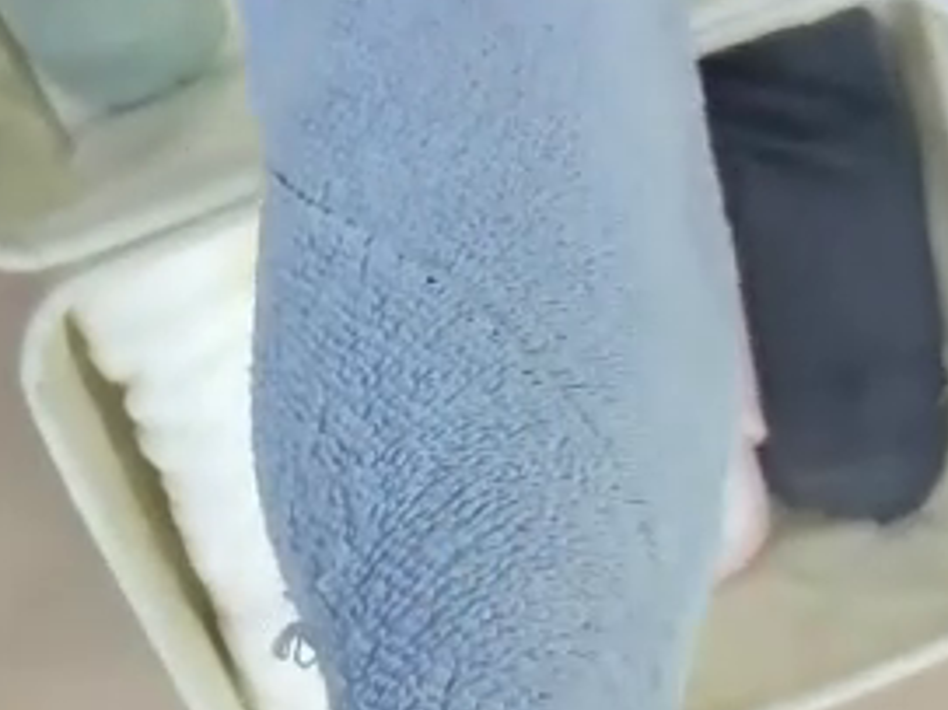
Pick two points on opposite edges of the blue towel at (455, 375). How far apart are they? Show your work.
Actual size ≈ 5.5 cm
Edges: (257, 385), (739, 361)
Size in pixels = √((739 − 257)² + (385 − 361)²) = 483 px
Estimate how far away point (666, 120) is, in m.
0.149
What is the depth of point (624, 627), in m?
0.118
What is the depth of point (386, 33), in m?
0.144
